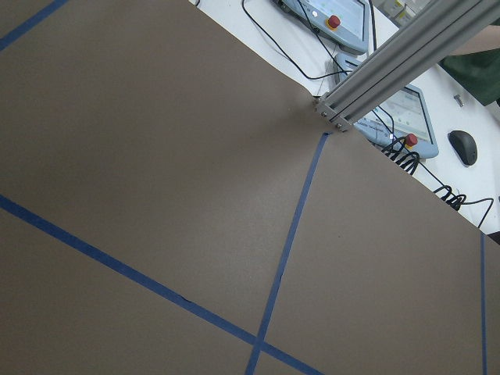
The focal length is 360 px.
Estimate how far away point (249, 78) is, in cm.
55.6
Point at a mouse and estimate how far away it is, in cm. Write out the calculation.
Pixel: (461, 140)
Endpoints: (455, 130), (475, 161)
Span in the image = √((475 − 455)² + (161 − 130)²) = 37 px
True span ≈ 10.1 cm
Distance = focal length × true span / span in the image = 360 × 10.1 / 37 = 98.3 cm
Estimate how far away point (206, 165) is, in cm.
45.6
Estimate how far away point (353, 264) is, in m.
0.516
